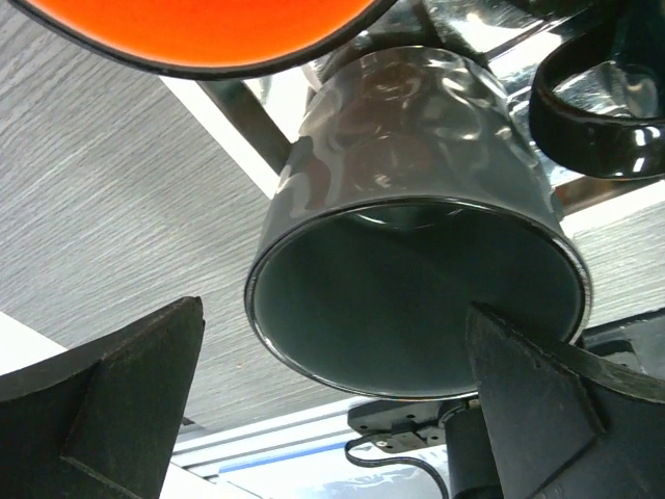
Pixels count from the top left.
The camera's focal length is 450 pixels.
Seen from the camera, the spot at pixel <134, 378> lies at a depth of ten centimetres.
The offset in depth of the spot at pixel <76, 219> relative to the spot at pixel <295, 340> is nine centimetres.
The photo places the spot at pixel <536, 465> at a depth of nine centimetres.
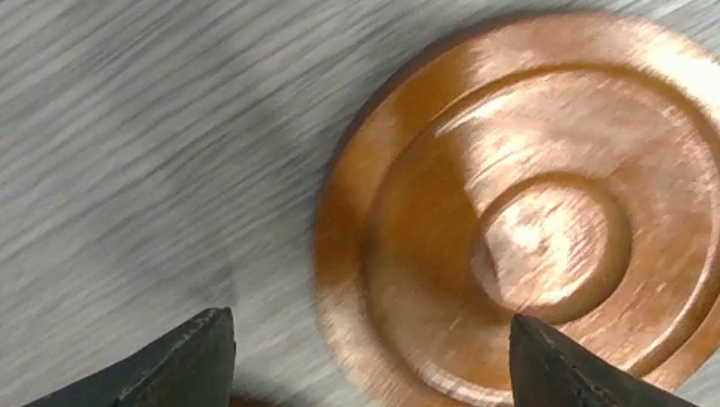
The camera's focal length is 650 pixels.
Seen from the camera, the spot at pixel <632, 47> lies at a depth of fourteen centimetres.
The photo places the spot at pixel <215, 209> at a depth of fifteen centimetres.
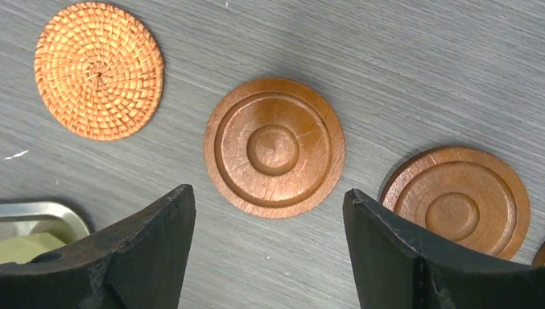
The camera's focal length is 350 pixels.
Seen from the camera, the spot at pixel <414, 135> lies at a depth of twenty-six centimetres.
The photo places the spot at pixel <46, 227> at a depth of thirty-one centimetres.
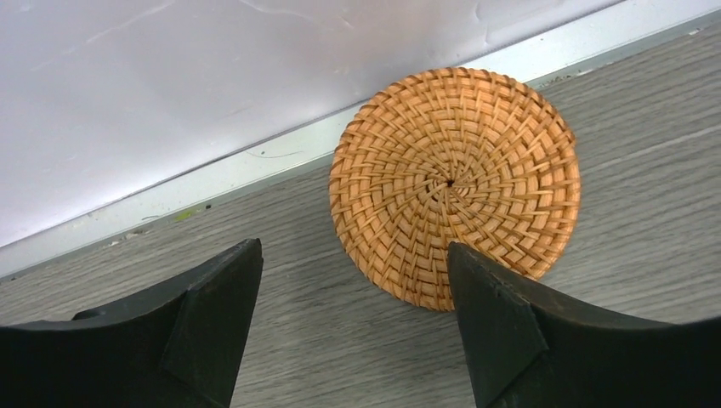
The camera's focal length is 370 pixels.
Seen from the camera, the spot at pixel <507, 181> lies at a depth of fifteen centimetres.
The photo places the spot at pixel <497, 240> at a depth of fifteen centimetres.
